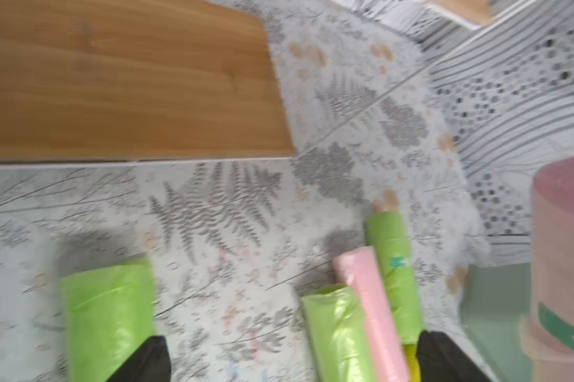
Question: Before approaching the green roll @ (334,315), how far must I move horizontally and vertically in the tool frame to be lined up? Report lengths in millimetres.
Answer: 43 millimetres right / 200 millimetres down.

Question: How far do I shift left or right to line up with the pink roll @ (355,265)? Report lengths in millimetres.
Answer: 72 millimetres right.

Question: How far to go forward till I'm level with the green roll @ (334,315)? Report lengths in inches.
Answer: 6.8 inches.

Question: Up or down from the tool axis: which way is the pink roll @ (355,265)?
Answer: Down.

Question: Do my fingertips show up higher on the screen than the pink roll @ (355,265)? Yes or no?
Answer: No.

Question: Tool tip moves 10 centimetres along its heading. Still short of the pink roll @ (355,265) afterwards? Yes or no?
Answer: Yes.

